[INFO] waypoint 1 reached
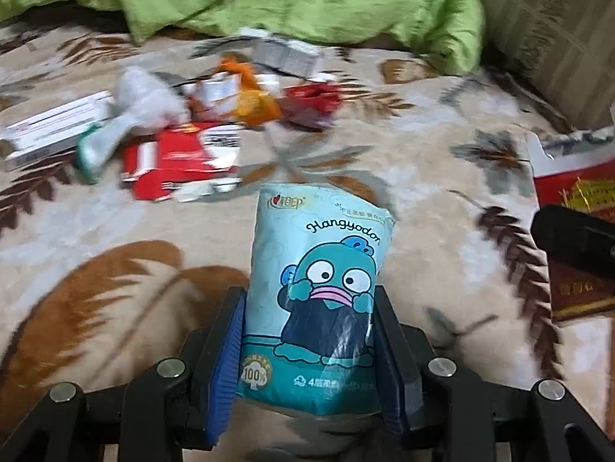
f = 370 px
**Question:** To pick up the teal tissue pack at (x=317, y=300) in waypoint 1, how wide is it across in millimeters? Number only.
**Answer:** 37

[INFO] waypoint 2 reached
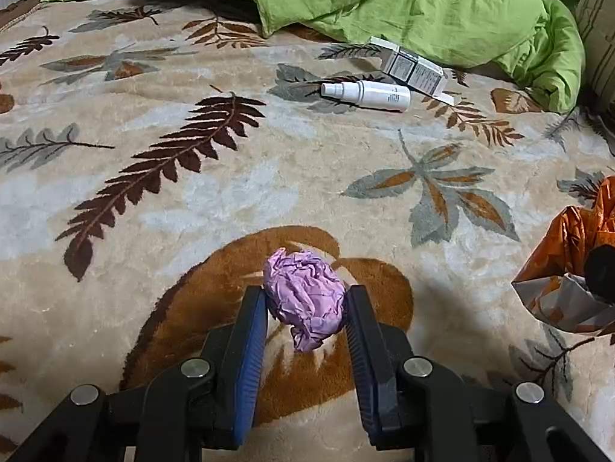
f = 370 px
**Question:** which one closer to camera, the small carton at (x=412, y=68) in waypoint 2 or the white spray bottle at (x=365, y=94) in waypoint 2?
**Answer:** white spray bottle

